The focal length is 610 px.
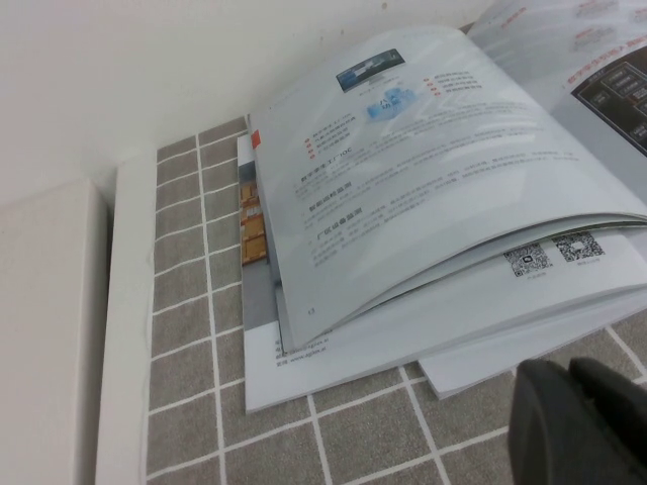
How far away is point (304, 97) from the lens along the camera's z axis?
19.33 inches

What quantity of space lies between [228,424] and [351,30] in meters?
0.360

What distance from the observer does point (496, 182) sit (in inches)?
12.91

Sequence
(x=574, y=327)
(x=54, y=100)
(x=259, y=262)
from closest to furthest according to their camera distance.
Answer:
(x=574, y=327), (x=259, y=262), (x=54, y=100)

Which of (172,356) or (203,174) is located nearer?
(172,356)

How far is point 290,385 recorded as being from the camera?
0.303 meters

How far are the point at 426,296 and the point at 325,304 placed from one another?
0.054m

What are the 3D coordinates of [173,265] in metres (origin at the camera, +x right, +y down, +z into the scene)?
(-0.099, 0.010, 0.412)

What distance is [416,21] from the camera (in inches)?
20.95

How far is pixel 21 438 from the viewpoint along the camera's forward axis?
0.343 metres

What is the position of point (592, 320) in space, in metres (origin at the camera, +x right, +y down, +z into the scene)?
(0.122, 0.032, 0.277)

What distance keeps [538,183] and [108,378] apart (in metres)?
0.262

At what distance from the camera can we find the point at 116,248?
45.2 cm

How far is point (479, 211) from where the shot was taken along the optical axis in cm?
31.7

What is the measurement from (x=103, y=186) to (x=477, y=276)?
0.375 metres

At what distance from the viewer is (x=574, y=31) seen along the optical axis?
434 millimetres

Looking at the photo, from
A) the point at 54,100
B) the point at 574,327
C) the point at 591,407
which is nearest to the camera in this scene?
the point at 591,407

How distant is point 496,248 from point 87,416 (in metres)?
0.242

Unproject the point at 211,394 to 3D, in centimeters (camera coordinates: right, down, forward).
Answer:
(-5.6, 7.5, 31.7)

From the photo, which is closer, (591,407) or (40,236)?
(591,407)

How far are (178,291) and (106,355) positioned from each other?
0.057m

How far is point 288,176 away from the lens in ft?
1.407

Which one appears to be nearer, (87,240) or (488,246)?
(488,246)
